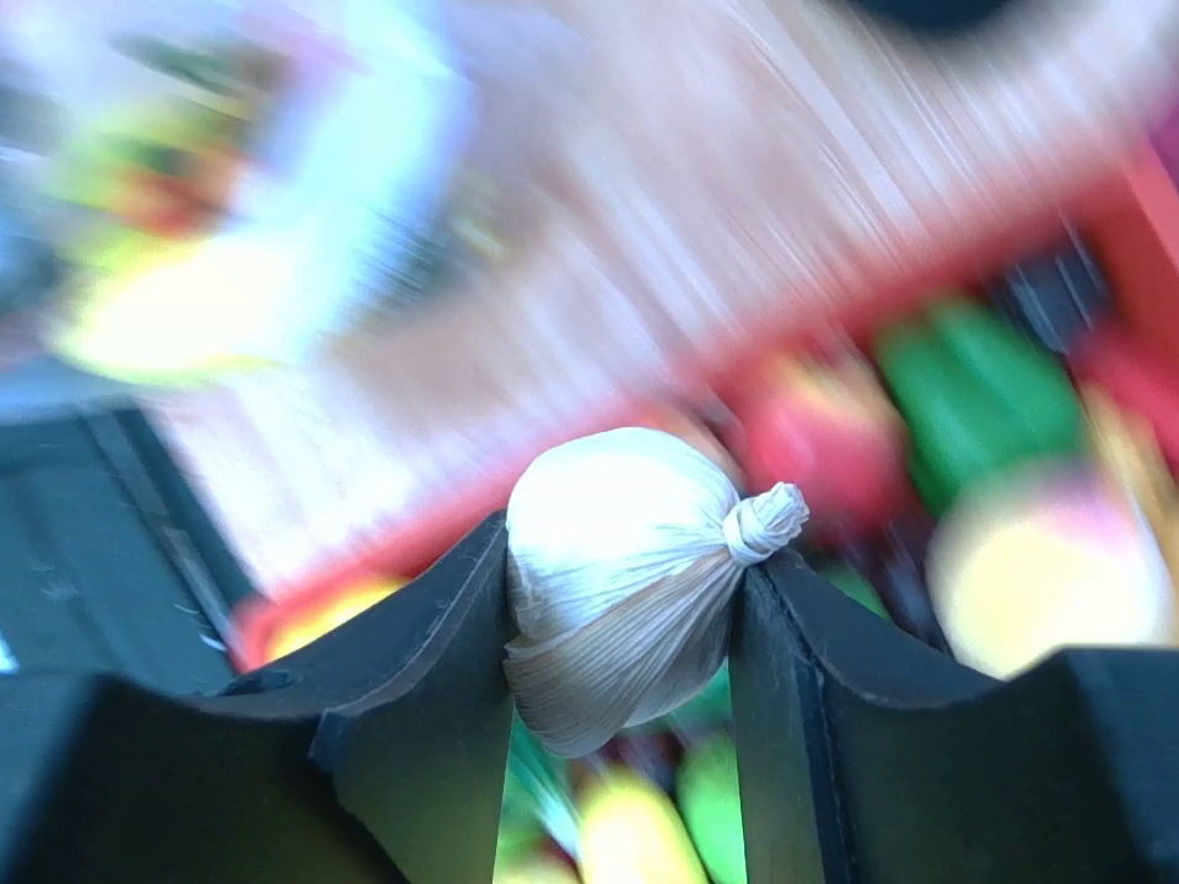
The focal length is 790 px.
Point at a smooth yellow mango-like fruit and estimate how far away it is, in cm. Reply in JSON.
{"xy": [638, 851], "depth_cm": 32.6}
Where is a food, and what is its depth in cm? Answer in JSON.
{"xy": [981, 388], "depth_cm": 32.4}
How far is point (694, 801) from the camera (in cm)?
33.6
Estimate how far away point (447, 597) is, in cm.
10.1
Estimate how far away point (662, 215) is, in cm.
41.0
